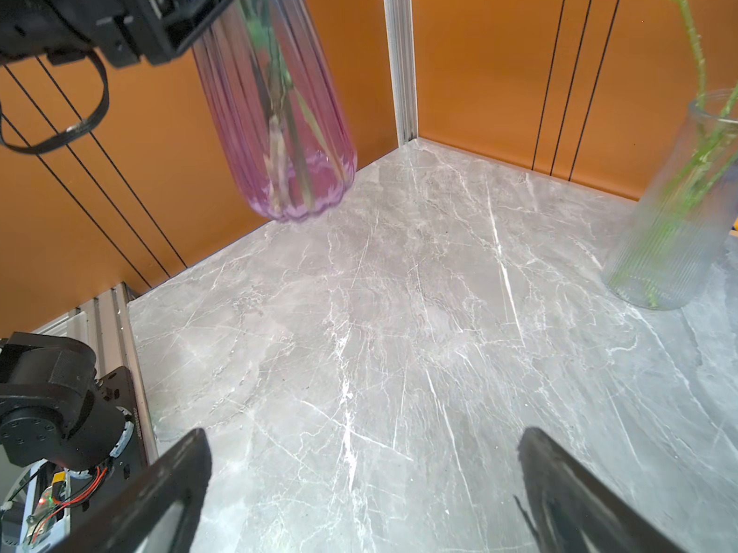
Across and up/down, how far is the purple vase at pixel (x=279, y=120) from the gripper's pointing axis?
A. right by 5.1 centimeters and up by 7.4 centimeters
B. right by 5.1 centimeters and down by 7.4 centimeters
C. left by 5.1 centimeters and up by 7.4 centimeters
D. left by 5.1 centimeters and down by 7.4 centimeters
C
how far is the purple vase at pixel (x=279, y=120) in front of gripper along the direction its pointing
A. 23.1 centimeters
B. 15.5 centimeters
B
